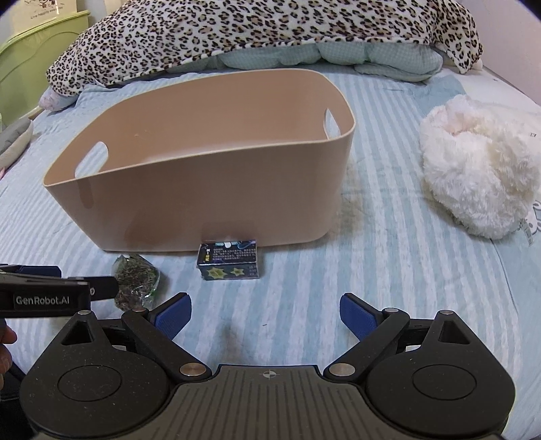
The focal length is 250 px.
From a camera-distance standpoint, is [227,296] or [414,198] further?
[414,198]

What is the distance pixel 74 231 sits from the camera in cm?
27.3

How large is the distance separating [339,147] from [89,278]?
0.19m

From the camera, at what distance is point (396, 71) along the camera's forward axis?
1.863 ft

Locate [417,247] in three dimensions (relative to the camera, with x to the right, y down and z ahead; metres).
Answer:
(0.153, 0.010, 0.230)

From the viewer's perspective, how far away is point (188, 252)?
0.24m

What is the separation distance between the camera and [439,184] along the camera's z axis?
0.716 feet

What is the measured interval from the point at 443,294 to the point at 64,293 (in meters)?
0.30

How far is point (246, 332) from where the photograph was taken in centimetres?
19.5

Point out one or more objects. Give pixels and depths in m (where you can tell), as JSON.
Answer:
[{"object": "white fluffy plush", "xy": [479, 166], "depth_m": 0.194}, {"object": "leopard-print blanket", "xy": [264, 34], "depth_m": 0.521}, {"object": "green bin", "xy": [37, 54]}]

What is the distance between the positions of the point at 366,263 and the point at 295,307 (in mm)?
80

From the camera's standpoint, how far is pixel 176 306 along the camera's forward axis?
0.372ft

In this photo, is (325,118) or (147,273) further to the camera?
(325,118)

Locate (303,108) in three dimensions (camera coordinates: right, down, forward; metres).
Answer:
(0.044, -0.167, 0.296)

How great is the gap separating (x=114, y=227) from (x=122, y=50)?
79.0 cm

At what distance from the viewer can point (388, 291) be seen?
0.21 m

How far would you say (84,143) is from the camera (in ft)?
0.77

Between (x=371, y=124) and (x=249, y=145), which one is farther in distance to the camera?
(x=371, y=124)
